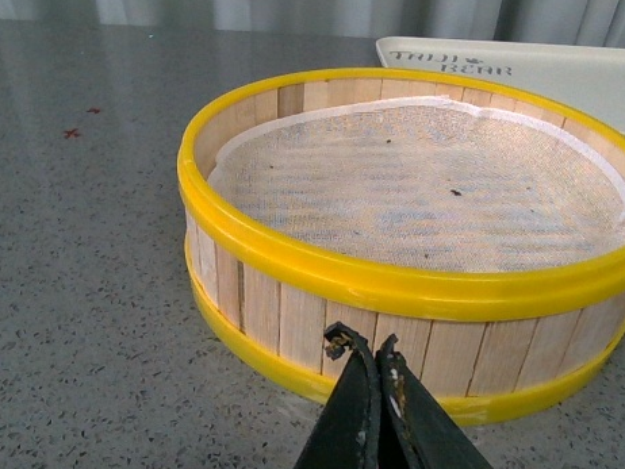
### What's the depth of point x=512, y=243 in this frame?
Close to 24.8 cm.

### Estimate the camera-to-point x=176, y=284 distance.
It's about 25.7 cm away.

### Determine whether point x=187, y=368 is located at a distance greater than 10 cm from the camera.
Yes.

